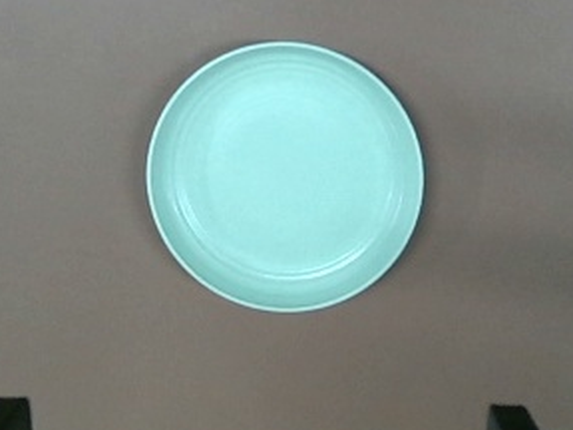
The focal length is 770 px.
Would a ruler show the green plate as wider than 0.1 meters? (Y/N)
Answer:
Y
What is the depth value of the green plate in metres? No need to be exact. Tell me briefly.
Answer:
The green plate is at a depth of 0.57 meters.
